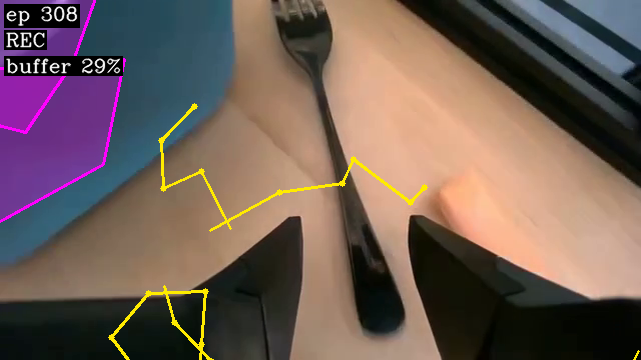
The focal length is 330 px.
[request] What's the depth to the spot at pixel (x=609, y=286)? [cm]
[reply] 12.7 cm.
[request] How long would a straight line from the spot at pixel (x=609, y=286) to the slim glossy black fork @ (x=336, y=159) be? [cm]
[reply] 11.9 cm.
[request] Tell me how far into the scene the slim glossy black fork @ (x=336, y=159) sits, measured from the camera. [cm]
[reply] 13.8 cm.
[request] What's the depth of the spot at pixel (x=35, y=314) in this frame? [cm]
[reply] 3.5 cm.
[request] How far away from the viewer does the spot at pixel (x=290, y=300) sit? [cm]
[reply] 8.6 cm.
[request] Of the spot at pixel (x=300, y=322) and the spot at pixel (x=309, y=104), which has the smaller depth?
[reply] The spot at pixel (x=300, y=322).
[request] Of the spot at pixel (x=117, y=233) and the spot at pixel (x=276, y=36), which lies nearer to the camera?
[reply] The spot at pixel (x=117, y=233).
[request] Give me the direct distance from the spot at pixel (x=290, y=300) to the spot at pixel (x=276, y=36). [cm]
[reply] 12.5 cm.
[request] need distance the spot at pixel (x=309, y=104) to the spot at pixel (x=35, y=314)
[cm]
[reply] 12.4 cm.
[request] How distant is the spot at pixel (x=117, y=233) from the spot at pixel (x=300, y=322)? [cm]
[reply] 7.9 cm.
